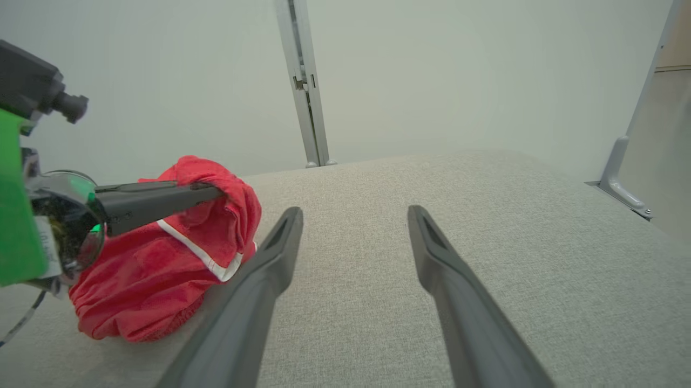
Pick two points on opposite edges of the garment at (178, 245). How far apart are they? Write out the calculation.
True size ≈ 14.0 cm
Edges: (122, 335), (226, 170)
Apparent size = sqrt((226 - 122)^2 + (335 - 170)^2) = 195 px
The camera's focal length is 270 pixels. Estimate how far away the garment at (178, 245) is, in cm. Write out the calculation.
Distance from the camera = focal length * true size / apparent size = 270 * 14.0 / 195 = 19.4 cm
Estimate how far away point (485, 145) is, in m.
0.857
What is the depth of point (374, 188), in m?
0.405
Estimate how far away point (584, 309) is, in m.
0.214
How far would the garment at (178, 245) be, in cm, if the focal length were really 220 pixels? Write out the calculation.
Distance from the camera = focal length * true size / apparent size = 220 * 14.0 / 195 = 15.8 cm
